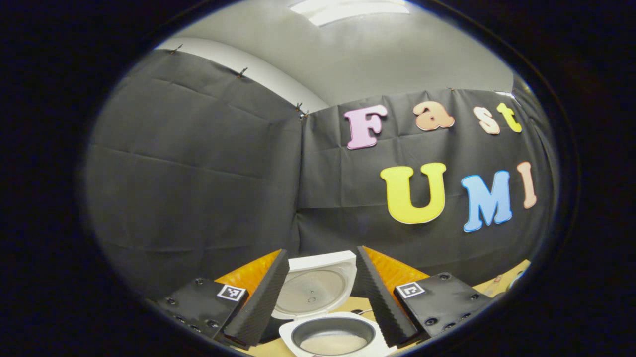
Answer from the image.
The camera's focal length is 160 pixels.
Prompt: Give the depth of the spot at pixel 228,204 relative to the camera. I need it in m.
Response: 0.667

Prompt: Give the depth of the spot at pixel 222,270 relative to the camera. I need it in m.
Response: 0.540

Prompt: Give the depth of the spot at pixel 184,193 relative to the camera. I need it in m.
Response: 0.481

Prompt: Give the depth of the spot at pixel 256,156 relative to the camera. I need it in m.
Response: 0.852

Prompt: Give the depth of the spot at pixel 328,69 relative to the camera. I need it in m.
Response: 1.905

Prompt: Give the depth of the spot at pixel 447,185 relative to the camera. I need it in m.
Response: 0.596

